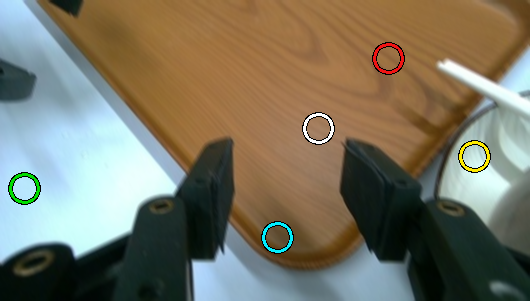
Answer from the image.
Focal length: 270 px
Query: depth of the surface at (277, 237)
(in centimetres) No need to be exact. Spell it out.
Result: thirteen centimetres
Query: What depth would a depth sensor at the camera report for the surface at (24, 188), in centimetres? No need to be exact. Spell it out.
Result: fifteen centimetres
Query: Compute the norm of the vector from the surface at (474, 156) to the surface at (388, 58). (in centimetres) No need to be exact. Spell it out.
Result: nine centimetres
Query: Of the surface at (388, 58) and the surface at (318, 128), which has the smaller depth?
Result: the surface at (318, 128)
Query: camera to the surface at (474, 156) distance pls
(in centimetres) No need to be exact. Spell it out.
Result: thirteen centimetres
